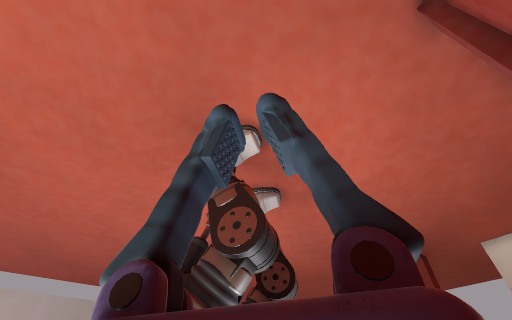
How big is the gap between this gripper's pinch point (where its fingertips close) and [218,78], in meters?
0.529

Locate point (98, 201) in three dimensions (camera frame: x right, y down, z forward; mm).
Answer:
(-744, 196, 1091)

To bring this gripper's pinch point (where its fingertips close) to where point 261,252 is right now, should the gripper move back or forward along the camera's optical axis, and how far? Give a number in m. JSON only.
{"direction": "forward", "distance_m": 0.336}

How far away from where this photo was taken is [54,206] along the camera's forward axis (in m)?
1.139

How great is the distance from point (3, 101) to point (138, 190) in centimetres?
50.7

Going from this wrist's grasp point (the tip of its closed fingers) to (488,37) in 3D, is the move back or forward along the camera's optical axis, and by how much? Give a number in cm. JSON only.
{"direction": "forward", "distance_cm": 20.2}

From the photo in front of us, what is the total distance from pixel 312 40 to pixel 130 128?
60.9 cm

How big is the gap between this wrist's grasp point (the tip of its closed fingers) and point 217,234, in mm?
401

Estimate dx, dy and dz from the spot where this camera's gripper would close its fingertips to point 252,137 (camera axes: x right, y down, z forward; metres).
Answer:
(-0.008, -0.046, 0.572)

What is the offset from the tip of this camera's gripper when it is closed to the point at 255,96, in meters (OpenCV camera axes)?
(0.002, -0.157, 0.519)

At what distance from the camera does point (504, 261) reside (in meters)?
1.163

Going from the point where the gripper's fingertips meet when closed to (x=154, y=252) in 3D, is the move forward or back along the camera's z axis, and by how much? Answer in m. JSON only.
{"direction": "back", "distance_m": 0.060}

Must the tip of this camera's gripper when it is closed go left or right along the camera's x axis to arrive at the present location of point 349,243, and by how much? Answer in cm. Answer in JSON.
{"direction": "right", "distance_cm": 2.6}

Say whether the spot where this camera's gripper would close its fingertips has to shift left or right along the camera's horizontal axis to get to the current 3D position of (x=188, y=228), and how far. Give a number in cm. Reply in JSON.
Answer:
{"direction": "left", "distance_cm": 2.3}

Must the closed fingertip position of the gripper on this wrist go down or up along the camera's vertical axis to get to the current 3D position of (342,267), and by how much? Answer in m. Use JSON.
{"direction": "down", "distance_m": 0.048}

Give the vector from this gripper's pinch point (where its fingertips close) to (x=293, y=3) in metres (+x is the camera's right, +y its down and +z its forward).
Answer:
(0.082, -0.307, 0.353)

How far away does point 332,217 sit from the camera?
7.2 cm

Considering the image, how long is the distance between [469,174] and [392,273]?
1.118 metres

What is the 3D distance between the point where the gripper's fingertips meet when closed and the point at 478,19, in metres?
0.459

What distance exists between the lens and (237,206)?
20.28 inches
